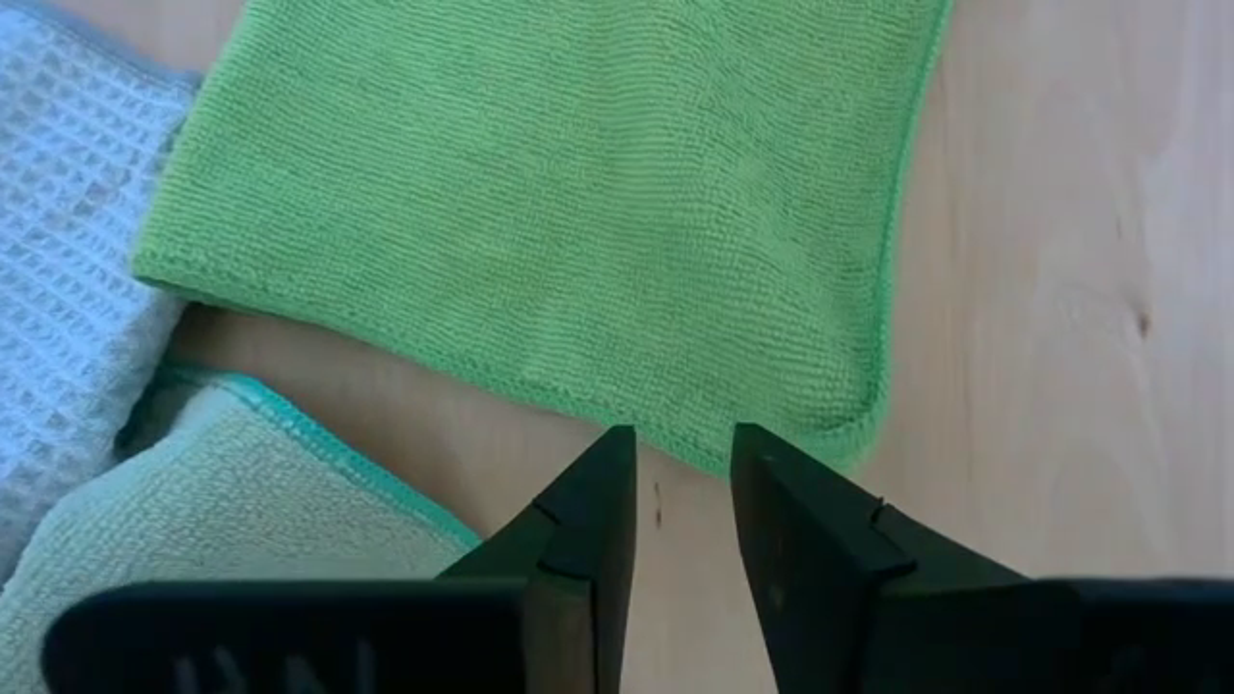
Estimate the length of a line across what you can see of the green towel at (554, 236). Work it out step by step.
Physical size ≈ 19.4 cm
Opposite edges: (143, 236), (893, 236)
Apparent size = 893 - 143 = 750 px
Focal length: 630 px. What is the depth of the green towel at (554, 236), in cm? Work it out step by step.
Depth = focal length * physical size / apparent size = 630 * 19.4 / 750 = 16.3 cm
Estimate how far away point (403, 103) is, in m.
0.177
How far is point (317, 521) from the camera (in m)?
0.147
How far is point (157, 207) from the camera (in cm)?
15.9
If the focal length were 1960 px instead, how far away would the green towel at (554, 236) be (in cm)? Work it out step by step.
Depth = focal length * physical size / apparent size = 1960 * 19.4 / 750 = 50.7 cm
